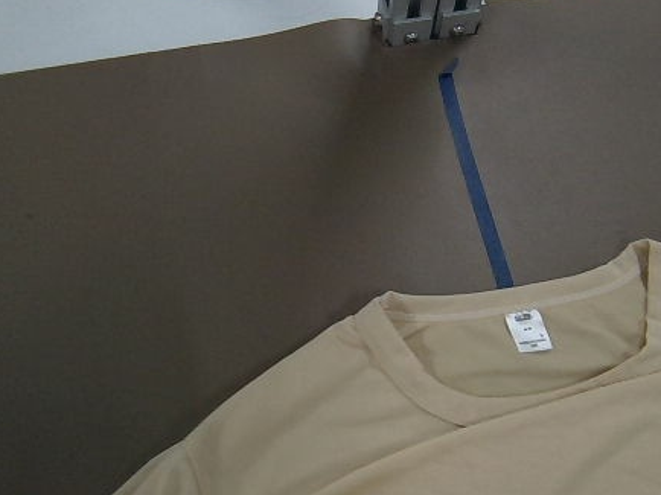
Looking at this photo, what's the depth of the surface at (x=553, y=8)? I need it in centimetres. 51.0
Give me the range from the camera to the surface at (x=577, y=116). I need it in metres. 0.468
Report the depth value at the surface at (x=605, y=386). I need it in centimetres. 38.6
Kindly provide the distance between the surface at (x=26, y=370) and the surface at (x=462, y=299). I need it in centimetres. 25.1
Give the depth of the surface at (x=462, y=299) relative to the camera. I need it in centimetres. 41.0
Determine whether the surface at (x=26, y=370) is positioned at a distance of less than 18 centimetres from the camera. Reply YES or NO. NO
